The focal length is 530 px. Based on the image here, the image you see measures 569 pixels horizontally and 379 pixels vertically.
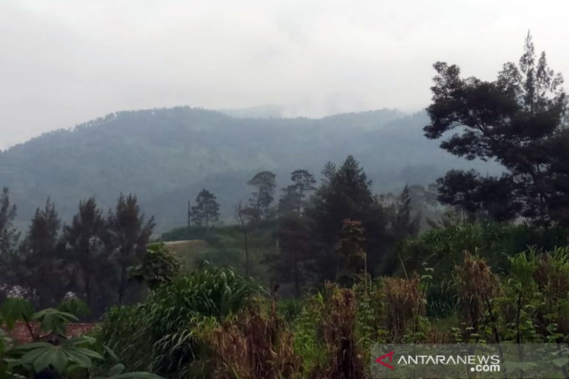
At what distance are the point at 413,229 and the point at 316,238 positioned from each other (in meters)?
6.03

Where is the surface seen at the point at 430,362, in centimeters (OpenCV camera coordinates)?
(101, 119, 366)

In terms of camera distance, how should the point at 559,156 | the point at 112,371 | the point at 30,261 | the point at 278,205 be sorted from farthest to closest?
the point at 278,205 > the point at 30,261 > the point at 559,156 > the point at 112,371

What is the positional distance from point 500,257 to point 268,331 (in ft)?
29.0

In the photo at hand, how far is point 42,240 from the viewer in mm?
27219

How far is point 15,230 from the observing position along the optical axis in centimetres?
3344

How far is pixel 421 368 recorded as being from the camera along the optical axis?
11.8ft

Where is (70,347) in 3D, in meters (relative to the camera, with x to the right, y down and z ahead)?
(-1.17, 0.87, 2.90)

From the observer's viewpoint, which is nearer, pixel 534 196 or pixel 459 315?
pixel 459 315

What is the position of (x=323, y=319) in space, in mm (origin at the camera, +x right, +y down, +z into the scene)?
(304, 1010, 4125)

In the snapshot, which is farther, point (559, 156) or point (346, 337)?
point (559, 156)

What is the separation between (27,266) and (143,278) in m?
20.4

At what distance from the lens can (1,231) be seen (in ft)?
99.7

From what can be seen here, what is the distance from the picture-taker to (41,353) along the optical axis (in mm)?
2766

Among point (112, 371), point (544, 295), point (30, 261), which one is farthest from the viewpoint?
point (30, 261)

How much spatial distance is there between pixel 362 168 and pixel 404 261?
36.9 feet

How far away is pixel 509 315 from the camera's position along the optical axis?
4.22 metres

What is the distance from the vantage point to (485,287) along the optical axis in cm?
402

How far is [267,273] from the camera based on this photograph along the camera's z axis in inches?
1171

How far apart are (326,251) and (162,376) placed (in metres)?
17.3

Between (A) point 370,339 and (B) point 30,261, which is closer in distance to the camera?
(A) point 370,339

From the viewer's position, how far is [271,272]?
2536 centimetres

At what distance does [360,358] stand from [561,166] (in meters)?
10.6
